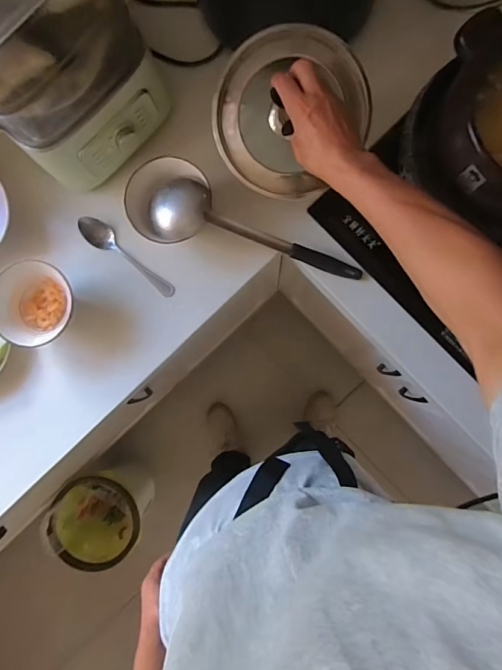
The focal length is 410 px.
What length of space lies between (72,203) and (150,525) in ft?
3.958

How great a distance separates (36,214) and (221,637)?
609 millimetres

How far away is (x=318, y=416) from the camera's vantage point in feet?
4.300

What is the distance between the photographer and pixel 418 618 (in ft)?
0.730

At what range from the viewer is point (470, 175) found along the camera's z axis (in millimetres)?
477

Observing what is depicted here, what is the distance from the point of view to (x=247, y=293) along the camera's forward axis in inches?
45.95

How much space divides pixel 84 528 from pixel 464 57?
4.365 feet

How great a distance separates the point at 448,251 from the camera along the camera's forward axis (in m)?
0.356

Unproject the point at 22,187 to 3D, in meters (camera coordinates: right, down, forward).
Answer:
(-0.344, -0.222, 0.615)

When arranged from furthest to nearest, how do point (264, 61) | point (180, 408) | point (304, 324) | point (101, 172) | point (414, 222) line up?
point (180, 408) → point (304, 324) → point (101, 172) → point (264, 61) → point (414, 222)

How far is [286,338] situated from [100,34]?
1.052 m

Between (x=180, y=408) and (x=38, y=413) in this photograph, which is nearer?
(x=38, y=413)

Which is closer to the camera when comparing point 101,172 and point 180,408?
point 101,172

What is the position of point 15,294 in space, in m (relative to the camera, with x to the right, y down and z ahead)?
(-0.343, -0.059, 0.596)

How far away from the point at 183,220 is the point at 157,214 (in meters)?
0.037

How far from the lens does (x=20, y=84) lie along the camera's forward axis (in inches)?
18.07

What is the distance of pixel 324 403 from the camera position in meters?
1.330

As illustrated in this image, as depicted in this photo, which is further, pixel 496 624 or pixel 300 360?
pixel 300 360

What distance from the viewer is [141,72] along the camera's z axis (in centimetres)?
56.3

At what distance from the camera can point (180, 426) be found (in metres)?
1.523

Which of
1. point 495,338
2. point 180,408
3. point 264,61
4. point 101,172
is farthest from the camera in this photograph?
point 180,408

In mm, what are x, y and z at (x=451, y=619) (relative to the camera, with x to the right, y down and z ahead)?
(103, 146, 210)

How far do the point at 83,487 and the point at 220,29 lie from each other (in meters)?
1.094
